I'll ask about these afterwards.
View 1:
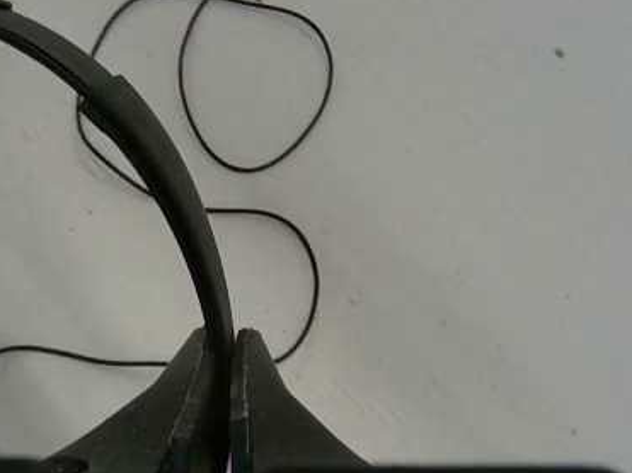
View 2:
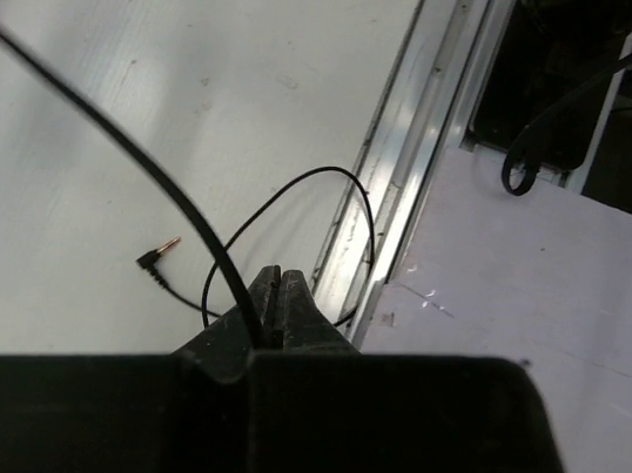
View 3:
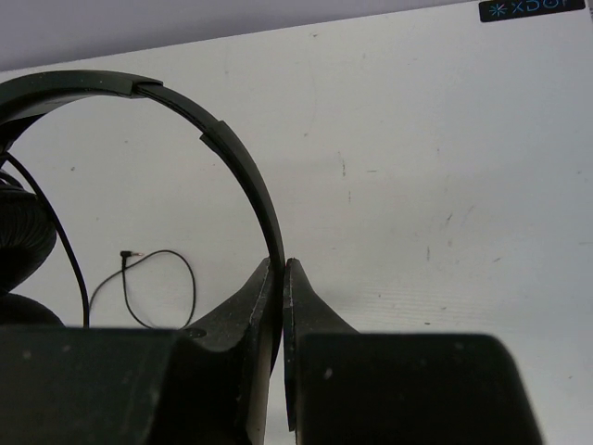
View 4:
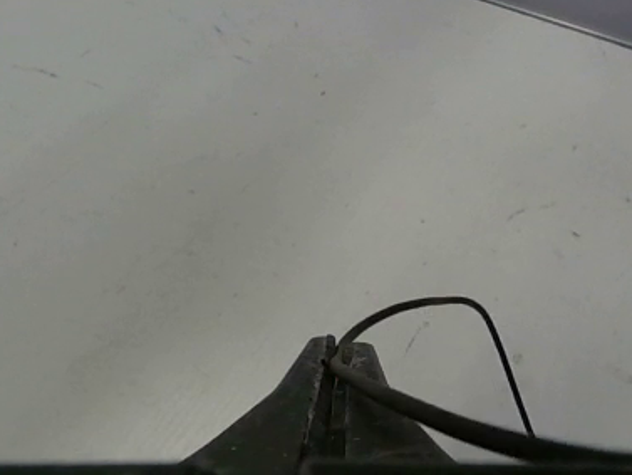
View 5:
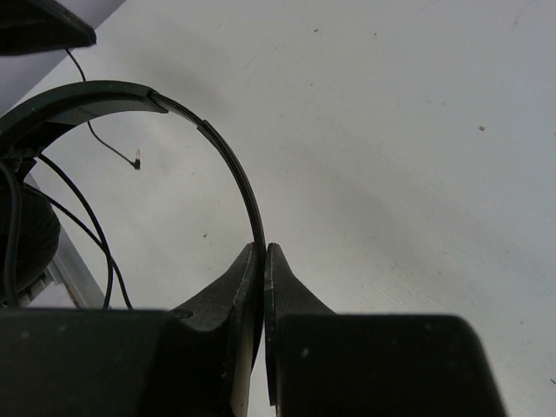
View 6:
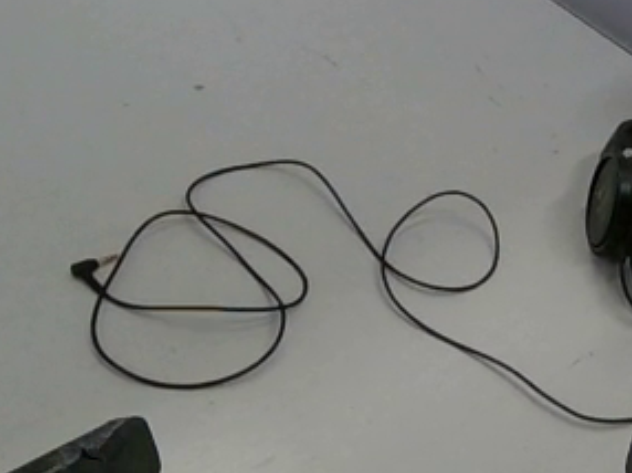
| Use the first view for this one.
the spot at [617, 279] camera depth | 14.5 inches |
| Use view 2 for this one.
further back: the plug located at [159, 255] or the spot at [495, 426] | The plug located at [159, 255] |
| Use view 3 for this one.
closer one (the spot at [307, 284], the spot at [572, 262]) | The spot at [307, 284] |
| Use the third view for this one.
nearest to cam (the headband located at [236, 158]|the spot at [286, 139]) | The headband located at [236, 158] |
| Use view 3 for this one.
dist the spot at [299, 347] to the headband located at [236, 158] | 3.5 inches |
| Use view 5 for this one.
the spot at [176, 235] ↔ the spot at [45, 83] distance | 19.2 inches |
